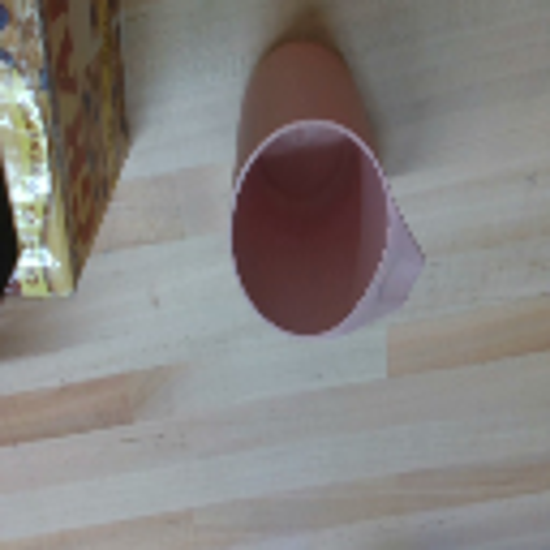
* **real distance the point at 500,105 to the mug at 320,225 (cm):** 12.9
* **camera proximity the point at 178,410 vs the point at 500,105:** point at 500,105
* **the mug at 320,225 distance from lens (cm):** 33.9
